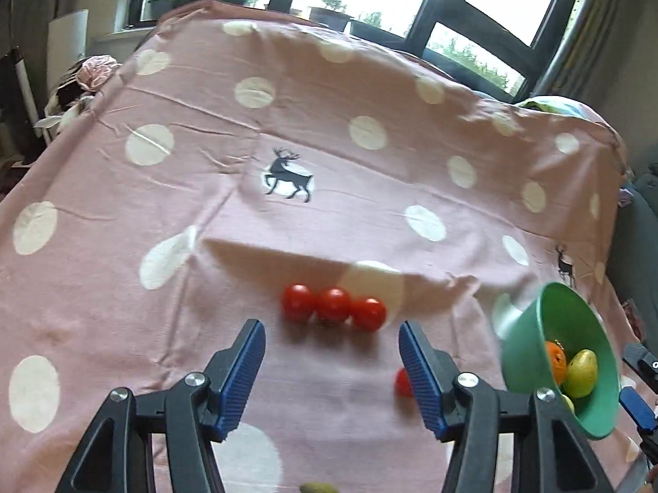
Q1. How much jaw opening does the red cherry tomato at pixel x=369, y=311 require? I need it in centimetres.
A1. Maybe 2.8 centimetres.

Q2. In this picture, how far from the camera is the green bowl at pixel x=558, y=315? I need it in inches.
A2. That's 10.6 inches.

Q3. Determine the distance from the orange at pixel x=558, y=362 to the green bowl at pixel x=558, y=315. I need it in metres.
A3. That's roughly 0.095 metres.

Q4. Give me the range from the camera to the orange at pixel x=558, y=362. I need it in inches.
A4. 7.9 inches or so.

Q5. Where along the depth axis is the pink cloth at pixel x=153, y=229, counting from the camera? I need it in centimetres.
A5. Roughly 22.8 centimetres.

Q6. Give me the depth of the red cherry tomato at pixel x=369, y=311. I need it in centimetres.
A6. About 21.9 centimetres from the camera.

